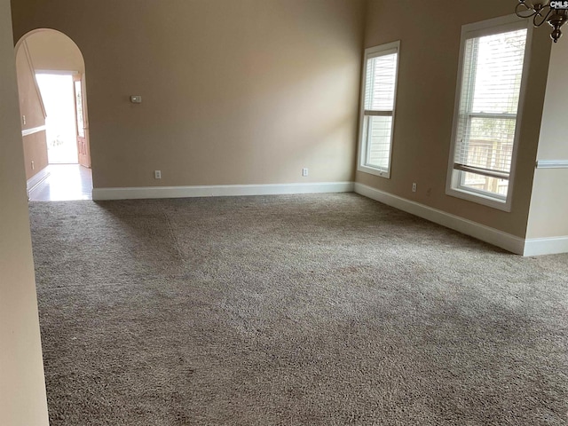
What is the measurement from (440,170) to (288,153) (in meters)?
2.49

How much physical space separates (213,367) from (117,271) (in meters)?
1.70

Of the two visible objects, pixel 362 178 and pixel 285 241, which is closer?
pixel 285 241

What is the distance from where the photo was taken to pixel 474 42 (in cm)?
488

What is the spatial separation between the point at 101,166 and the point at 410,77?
14.1 ft

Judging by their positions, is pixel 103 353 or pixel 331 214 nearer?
pixel 103 353

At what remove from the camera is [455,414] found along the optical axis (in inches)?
83.0

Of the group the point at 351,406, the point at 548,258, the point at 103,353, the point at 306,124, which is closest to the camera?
the point at 351,406

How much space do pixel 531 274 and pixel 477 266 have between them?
42 cm

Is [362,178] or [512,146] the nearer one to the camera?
[512,146]

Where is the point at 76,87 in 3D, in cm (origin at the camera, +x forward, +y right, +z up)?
(995, -440, 267)

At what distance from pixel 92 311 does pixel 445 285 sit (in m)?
2.57

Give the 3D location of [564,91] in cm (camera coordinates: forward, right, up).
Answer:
(411, 246, 106)

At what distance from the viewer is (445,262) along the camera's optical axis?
4188 mm

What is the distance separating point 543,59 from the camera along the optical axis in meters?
4.04

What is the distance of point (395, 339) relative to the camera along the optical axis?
109 inches

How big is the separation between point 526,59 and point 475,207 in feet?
5.03

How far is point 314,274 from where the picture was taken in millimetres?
3824

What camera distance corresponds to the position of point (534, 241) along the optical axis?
4395mm

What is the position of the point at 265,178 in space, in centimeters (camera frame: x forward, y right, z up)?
(718, -28, 52)

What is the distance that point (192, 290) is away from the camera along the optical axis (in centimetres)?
343

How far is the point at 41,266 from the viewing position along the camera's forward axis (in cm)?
384

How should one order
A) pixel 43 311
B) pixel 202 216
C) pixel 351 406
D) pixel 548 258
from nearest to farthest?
1. pixel 351 406
2. pixel 43 311
3. pixel 548 258
4. pixel 202 216
